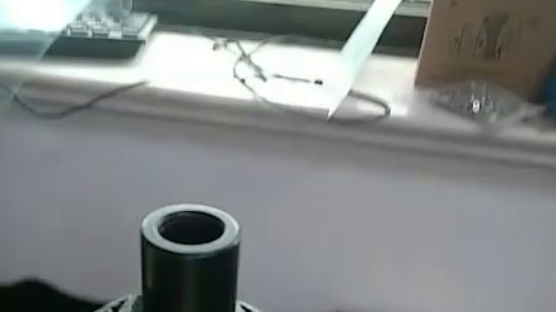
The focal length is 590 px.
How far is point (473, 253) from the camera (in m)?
0.56
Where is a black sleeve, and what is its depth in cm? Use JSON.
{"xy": [189, 293], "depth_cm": 11.7}
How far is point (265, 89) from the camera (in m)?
0.55
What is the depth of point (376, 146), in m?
0.54
